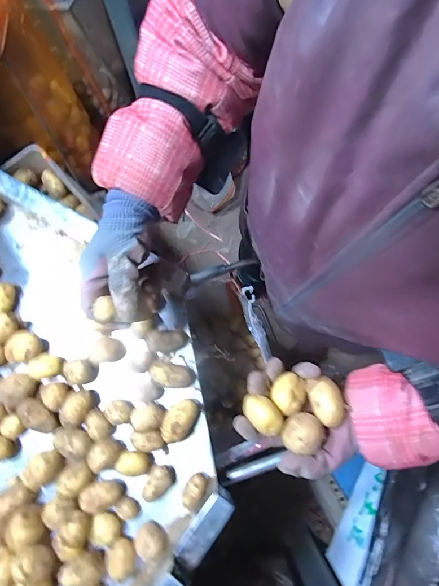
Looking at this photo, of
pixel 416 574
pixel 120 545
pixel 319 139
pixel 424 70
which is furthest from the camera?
pixel 416 574

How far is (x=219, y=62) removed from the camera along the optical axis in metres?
0.311

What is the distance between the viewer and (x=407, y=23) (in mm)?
134

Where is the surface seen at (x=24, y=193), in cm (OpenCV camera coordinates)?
(-26.4, -13.4, 46.5)

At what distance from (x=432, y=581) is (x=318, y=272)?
45.5 centimetres

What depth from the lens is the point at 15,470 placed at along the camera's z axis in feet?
1.429

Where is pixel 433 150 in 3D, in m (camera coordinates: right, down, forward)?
(0.092, -0.061, 0.148)

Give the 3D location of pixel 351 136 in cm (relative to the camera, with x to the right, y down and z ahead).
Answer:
(6.7, -8.0, 17.6)

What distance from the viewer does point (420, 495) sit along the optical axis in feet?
1.669

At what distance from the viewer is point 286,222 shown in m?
0.274

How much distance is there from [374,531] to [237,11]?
72.6cm

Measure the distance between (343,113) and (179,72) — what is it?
0.202 meters

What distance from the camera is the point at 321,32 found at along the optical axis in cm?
15.8

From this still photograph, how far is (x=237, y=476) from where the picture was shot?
1.526ft

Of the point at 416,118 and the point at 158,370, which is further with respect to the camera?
the point at 158,370

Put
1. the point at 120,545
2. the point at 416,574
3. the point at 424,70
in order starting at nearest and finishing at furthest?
the point at 424,70, the point at 120,545, the point at 416,574

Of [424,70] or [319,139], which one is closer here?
[424,70]

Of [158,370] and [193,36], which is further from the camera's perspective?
[158,370]

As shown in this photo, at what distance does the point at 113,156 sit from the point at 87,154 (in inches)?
34.65

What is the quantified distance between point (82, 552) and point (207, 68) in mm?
520

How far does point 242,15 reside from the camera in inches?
9.37

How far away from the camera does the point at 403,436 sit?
0.335 metres

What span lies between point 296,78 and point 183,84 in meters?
0.175
